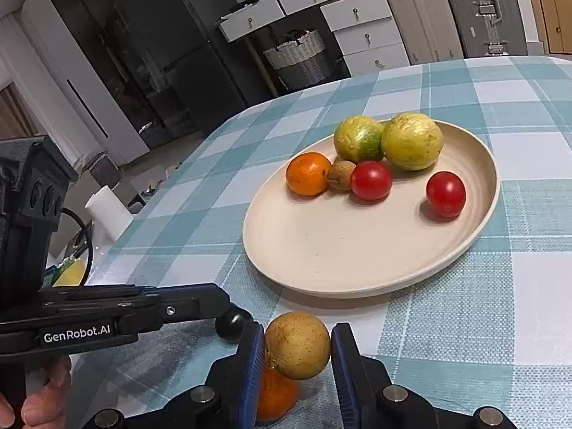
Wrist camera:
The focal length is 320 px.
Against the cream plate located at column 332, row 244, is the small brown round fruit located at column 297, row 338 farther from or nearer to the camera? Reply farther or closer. closer
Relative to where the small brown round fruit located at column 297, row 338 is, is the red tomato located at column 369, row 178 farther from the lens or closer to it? farther
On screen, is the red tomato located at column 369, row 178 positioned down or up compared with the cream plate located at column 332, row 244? up
